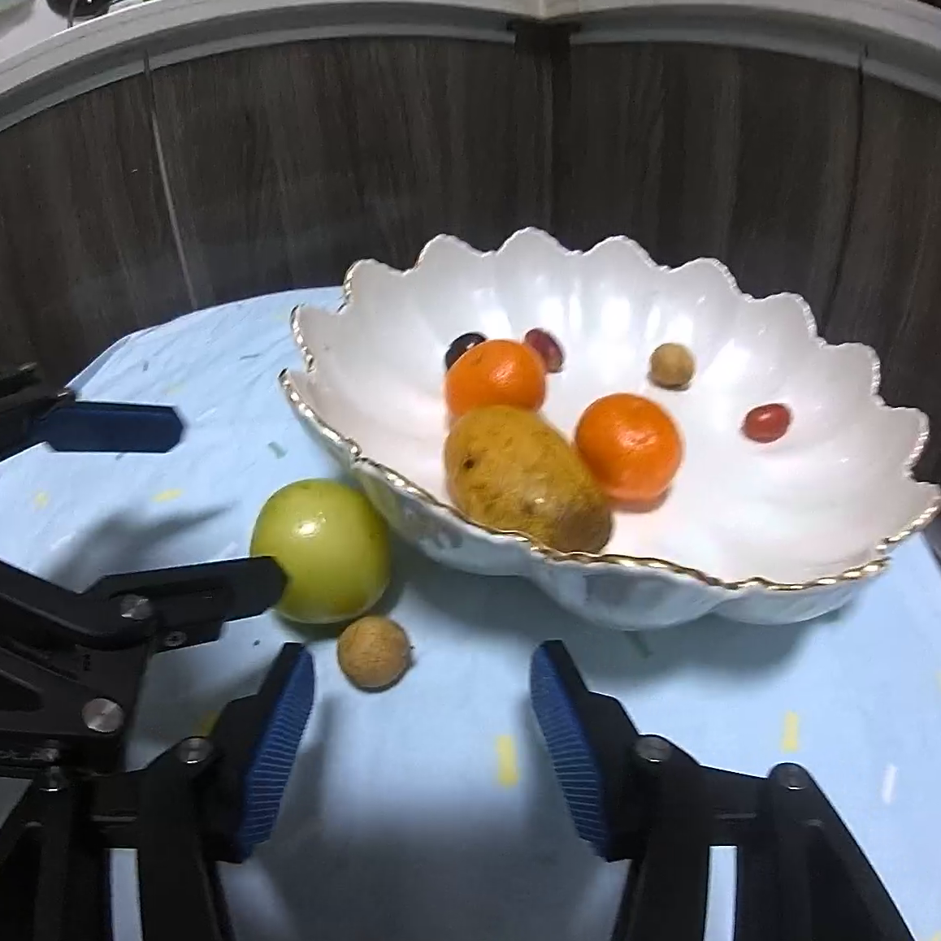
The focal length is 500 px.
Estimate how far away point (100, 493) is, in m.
0.230
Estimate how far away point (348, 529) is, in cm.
15.0
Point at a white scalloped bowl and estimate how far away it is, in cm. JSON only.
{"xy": [812, 465], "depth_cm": 18.5}
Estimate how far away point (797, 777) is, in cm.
6.0
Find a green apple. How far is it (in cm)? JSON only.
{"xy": [322, 549], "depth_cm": 14.6}
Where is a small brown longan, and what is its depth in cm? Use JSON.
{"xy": [374, 653], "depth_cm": 14.4}
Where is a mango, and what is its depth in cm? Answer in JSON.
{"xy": [522, 477], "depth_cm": 15.7}
